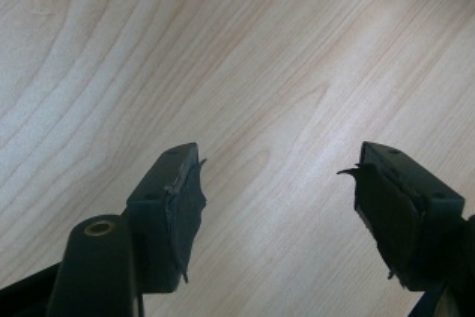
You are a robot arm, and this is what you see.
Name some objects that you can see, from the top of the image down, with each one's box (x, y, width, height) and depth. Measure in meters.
black plastic object: [340, 143, 124, 148]; 0.092 m
black plastic object: [123, 143, 83, 150]; 0.090 m

